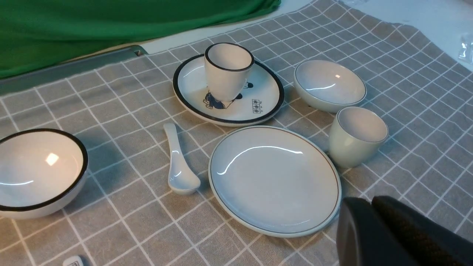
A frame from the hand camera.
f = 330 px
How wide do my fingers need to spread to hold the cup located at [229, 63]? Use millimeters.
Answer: 70mm.
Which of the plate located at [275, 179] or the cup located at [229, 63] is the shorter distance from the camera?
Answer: The plate.
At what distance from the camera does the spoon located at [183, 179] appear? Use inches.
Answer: 17.1in.
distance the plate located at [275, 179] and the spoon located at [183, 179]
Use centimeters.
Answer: 12.7cm.
